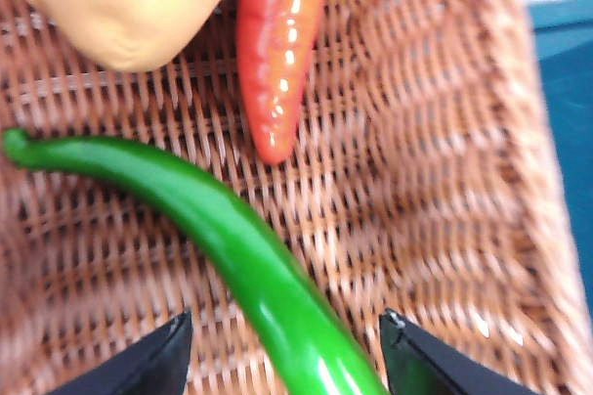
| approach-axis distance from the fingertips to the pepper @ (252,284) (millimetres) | 13 |
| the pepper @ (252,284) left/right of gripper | left |
